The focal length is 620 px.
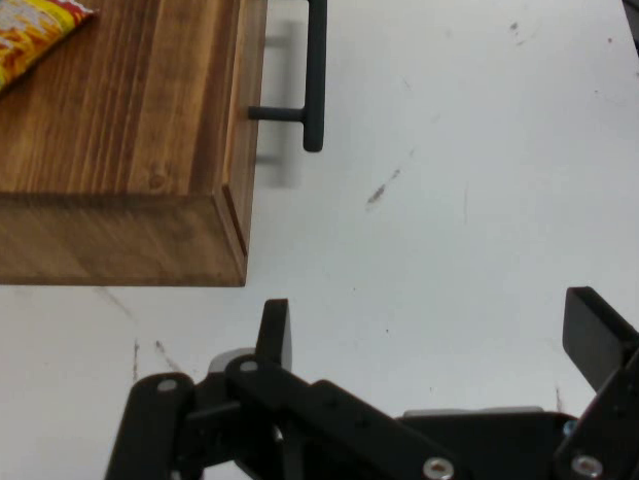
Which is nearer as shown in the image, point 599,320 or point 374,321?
point 599,320

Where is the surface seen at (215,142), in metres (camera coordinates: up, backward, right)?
(0.056, -0.359, -0.060)

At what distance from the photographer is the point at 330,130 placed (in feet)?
1.72

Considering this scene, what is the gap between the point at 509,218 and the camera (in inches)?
19.11

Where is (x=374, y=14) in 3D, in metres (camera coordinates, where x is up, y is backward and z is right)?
(0.209, -0.581, 0.051)

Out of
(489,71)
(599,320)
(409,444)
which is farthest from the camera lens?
(489,71)

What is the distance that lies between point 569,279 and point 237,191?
0.25 metres

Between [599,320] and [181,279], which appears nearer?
[599,320]

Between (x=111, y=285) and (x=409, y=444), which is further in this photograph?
(x=111, y=285)

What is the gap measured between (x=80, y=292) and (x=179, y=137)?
0.17 m

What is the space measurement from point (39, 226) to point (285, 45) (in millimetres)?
287

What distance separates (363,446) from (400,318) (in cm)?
35.3

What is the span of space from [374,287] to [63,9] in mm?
275

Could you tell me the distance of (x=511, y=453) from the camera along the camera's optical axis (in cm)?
10.6

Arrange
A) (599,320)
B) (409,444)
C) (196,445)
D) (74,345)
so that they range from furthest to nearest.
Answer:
(74,345)
(599,320)
(196,445)
(409,444)

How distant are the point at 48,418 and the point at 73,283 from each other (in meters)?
0.10

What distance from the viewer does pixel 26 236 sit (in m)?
0.39

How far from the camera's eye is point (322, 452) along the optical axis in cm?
11.0

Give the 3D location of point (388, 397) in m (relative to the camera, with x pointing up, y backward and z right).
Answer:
(-0.107, -0.425, 0.047)

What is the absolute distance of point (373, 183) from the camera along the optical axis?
19.71 inches

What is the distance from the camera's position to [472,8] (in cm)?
58.3

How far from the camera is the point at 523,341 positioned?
44.2 centimetres

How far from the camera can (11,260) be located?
1.383 ft
